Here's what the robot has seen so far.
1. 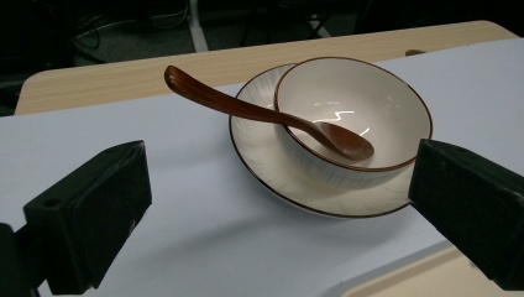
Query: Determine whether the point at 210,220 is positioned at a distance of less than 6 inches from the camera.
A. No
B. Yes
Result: A
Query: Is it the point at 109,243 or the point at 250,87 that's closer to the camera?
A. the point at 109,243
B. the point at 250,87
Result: A
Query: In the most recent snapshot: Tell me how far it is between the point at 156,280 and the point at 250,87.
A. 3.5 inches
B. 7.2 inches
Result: B
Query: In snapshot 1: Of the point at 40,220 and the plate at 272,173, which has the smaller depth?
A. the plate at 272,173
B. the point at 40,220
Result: B
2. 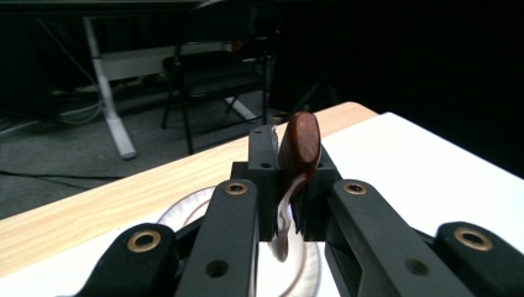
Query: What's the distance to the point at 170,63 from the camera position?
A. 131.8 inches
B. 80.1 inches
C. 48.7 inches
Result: C
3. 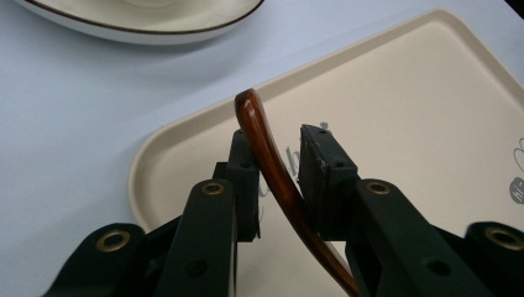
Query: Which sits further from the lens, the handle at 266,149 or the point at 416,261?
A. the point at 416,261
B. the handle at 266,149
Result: B
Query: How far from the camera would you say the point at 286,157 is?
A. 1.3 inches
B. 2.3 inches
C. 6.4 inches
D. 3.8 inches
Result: C
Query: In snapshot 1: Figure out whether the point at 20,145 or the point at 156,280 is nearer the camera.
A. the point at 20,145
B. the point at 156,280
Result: B
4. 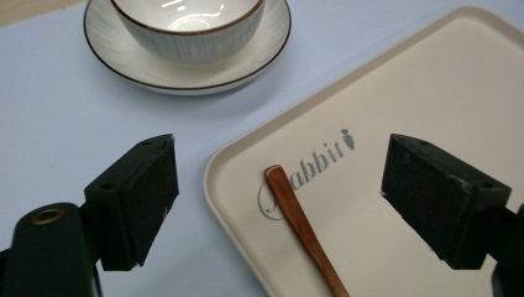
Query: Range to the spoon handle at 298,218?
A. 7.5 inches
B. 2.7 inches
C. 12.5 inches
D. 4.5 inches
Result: A
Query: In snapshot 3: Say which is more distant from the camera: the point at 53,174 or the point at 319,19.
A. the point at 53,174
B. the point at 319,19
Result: B
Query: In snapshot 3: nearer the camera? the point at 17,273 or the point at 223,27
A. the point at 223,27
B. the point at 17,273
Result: B
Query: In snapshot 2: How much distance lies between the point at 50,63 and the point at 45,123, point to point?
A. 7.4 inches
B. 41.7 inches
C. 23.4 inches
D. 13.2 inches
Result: D
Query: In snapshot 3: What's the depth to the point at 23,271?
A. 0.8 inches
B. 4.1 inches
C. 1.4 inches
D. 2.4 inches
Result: B
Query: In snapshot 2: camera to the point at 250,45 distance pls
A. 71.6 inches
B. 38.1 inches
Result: A
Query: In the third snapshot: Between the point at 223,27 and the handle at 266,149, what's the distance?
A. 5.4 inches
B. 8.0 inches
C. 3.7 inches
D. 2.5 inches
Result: C
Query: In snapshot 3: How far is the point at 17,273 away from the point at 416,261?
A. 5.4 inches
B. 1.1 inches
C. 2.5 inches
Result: A
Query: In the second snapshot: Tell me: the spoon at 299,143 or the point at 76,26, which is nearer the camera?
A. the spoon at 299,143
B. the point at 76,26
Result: A
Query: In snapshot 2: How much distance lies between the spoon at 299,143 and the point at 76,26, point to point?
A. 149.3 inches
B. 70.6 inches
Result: B
